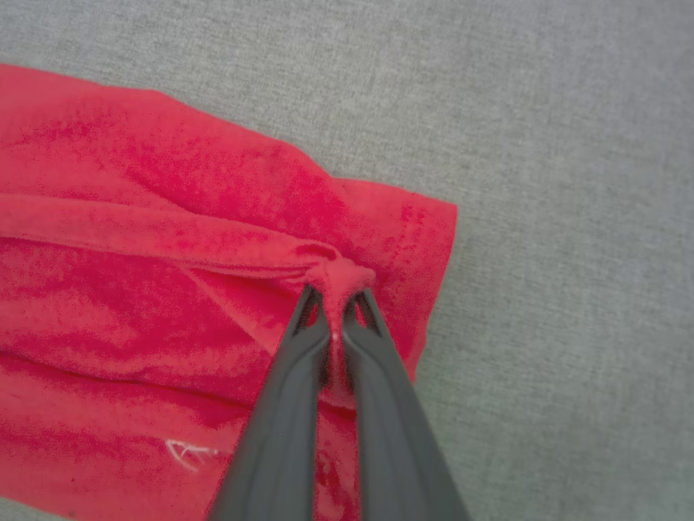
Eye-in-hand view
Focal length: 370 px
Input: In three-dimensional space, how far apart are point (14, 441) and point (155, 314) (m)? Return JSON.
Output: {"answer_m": 0.072}
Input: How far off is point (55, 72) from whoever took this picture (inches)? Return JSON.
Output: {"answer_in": 5.9}
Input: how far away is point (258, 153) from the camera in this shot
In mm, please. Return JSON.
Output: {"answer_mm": 140}
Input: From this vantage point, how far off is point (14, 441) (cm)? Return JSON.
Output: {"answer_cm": 12.9}
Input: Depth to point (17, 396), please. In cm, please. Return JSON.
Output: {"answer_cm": 12.9}
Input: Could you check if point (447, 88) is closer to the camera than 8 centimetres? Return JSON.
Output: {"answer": false}
